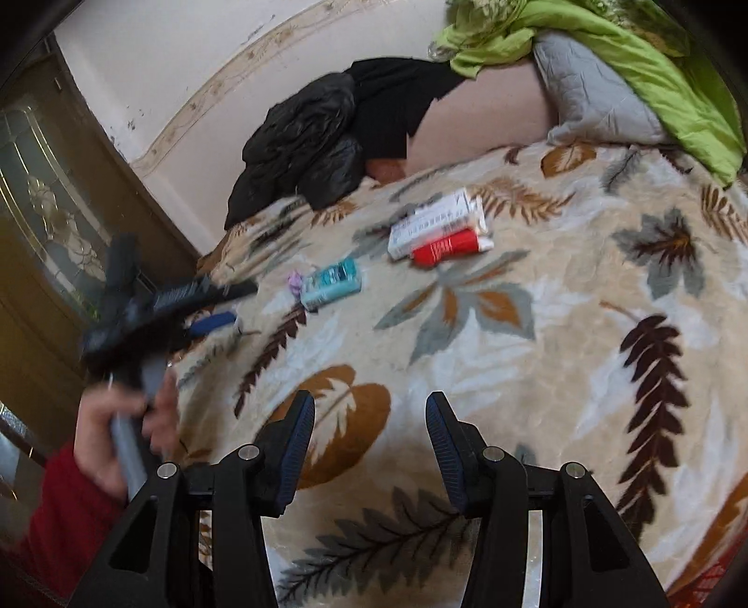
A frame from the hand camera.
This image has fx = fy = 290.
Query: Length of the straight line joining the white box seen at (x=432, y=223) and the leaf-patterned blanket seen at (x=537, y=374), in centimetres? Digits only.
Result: 18.8
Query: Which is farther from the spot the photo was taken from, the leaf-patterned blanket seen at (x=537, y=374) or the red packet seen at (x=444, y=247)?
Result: red packet
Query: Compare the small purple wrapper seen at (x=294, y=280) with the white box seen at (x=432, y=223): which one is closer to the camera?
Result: white box
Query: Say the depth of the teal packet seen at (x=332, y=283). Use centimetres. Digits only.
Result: 33.1
